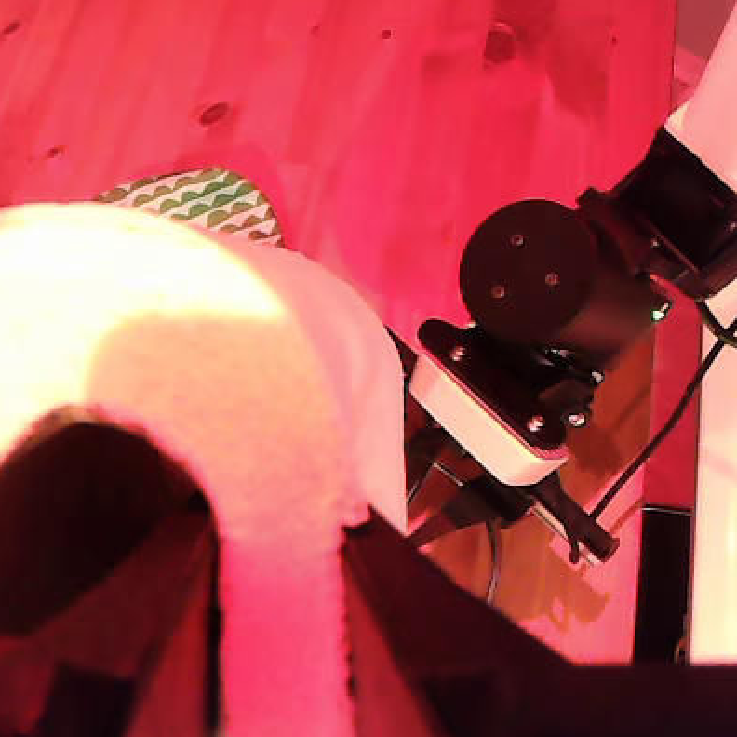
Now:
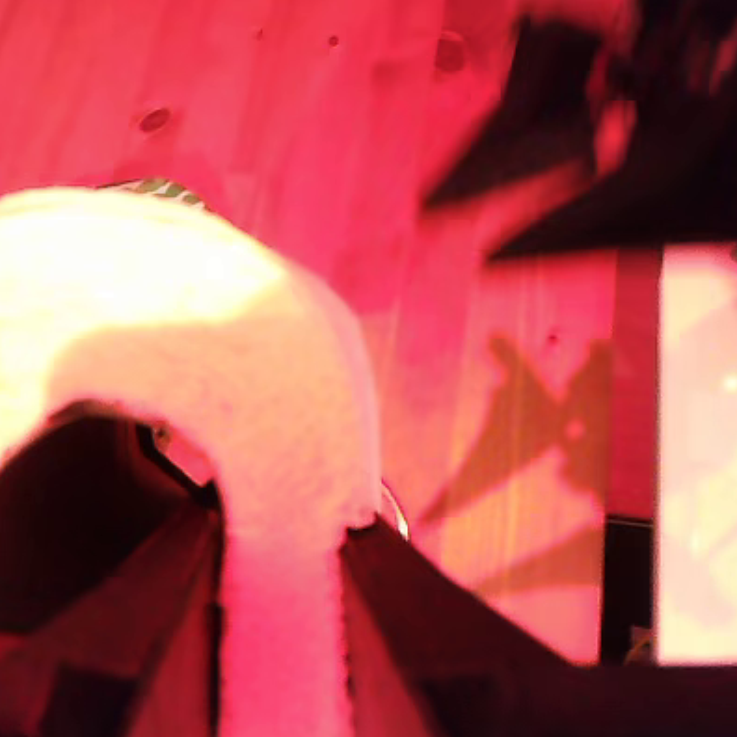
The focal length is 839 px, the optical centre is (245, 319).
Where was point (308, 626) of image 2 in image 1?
moved
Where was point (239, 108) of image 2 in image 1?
[293, 101]
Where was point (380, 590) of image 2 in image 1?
on the gripper
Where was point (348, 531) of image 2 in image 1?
on the gripper
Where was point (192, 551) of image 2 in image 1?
on the gripper
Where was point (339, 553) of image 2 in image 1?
on the gripper
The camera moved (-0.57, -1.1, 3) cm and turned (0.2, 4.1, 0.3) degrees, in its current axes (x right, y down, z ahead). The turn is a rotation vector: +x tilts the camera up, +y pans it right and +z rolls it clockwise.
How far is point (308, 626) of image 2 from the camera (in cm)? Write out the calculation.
Same point in image 1: it moved, so can't triangulate
Estimated depth ≈ 11.3 cm
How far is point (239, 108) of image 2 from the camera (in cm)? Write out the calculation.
Same point in image 1: (293, 101)
Lens distortion: small
Corrected for the turn = (293, 101) rotated by (-0.2, -4.1, -0.3) degrees = (232, 104)
Parallax in x = 232 - 239 = -7 px, too small to triangulate
Estimated depth ≈ 62.4 cm
